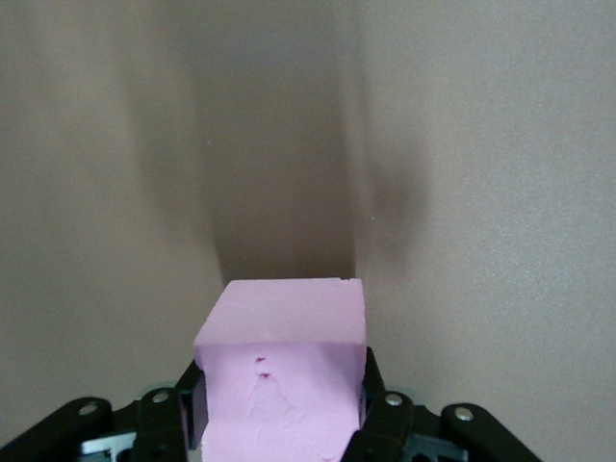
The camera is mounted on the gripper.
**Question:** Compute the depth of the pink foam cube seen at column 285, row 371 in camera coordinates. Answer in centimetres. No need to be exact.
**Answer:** about 13 cm

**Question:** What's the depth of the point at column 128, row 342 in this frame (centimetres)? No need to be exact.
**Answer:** about 25 cm

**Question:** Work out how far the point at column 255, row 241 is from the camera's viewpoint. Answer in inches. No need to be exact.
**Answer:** about 8 in

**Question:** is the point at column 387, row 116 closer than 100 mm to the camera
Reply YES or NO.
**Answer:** NO

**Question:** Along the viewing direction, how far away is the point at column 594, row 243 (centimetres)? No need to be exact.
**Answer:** about 16 cm

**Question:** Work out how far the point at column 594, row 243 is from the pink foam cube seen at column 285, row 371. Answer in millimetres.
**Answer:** about 139 mm

